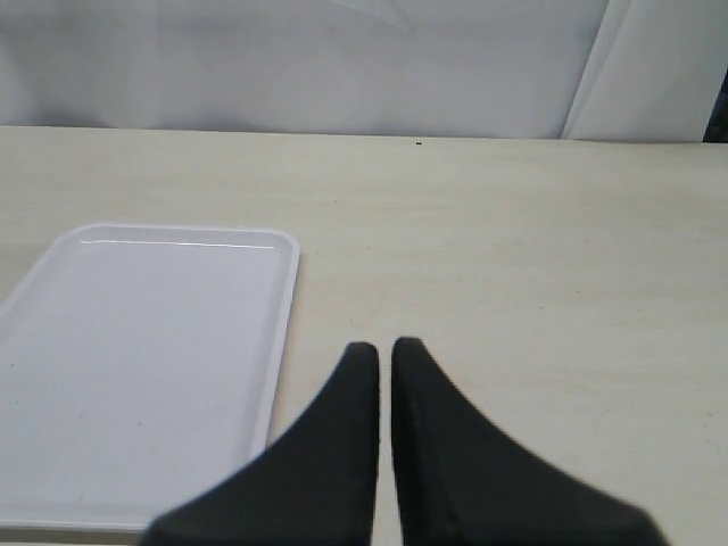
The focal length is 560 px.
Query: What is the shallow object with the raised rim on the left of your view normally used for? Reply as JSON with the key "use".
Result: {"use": "holding or carrying items"}
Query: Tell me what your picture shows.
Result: An empty white tray sits on a pale wooden surface with a whitish sheet behind it, and two dark gripper fingers reach in from the bottom edge.
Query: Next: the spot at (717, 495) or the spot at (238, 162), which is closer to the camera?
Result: The spot at (717, 495).
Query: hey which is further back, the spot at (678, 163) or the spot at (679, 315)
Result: The spot at (678, 163).
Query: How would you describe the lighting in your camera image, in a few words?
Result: Soft, even and fairly bright.
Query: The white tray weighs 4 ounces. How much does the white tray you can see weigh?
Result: The white tray weighs 4 ounces.
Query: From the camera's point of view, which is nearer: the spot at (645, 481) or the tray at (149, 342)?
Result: The spot at (645, 481).
